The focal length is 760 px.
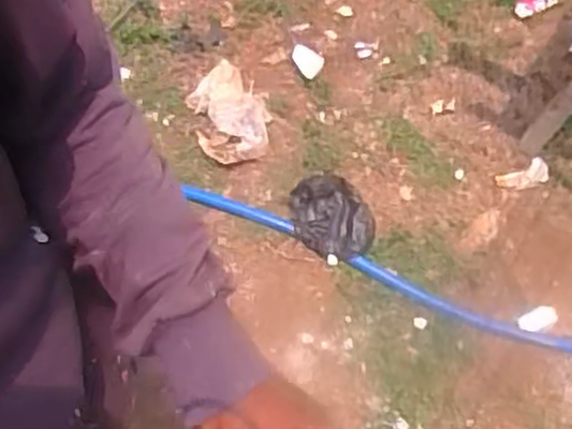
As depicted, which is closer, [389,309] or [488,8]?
[389,309]

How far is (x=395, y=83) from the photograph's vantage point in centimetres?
177.6

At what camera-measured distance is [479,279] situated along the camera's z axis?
5.202 feet

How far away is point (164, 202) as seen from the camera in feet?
1.467

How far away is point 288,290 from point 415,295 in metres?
0.254

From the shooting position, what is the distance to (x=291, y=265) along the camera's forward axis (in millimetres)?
1556

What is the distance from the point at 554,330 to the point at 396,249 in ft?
1.096

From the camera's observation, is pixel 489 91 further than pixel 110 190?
Yes

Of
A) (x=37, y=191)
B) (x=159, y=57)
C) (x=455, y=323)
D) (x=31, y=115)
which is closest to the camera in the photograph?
(x=31, y=115)

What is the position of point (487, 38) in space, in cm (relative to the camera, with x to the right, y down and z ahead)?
(45.2, -39.9, 183.3)

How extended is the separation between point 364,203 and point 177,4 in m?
0.683

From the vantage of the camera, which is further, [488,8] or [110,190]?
[488,8]

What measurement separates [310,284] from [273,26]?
63.7 centimetres

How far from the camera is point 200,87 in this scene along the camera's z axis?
167.2cm

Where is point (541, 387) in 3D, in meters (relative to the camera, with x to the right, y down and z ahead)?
(0.474, 0.327, 1.474)

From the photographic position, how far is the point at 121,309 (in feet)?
1.477

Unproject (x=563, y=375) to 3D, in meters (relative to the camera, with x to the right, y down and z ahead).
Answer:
(0.517, 0.306, 1.486)

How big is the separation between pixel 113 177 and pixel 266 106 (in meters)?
1.247

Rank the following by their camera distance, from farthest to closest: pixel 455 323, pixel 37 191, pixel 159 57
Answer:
pixel 159 57 > pixel 455 323 > pixel 37 191

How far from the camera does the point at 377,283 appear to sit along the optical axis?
1555 mm

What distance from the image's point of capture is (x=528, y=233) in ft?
5.403

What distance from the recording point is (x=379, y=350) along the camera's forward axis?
150.3 cm

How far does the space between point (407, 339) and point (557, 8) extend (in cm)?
87.4
